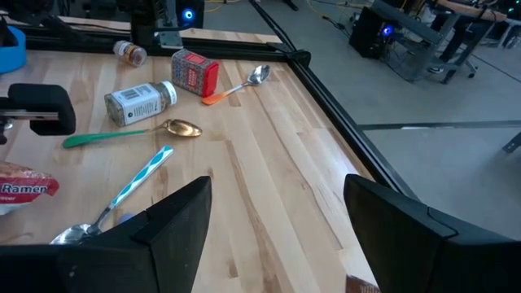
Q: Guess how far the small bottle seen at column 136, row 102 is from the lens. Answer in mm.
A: That's 420 mm.
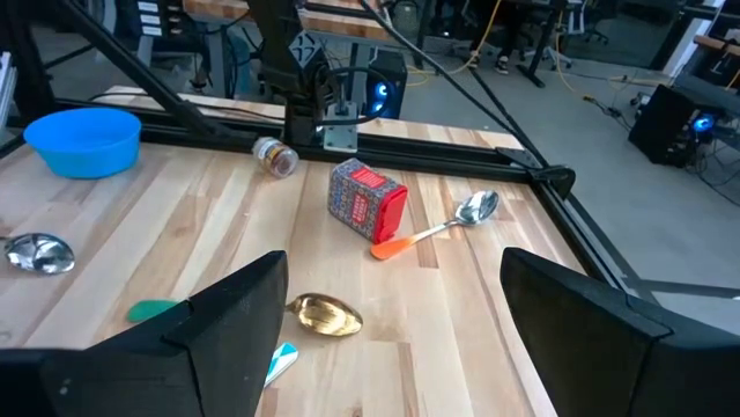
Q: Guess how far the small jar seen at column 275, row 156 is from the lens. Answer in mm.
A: That's 502 mm.
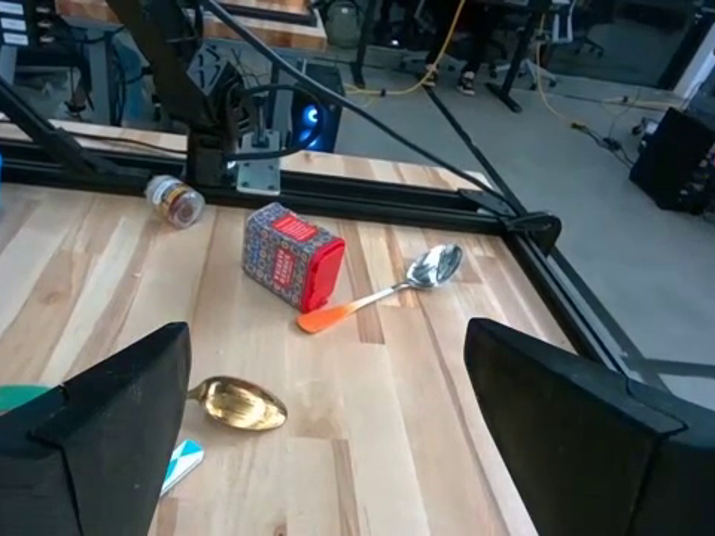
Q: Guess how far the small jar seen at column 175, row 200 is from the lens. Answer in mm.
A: That's 503 mm.
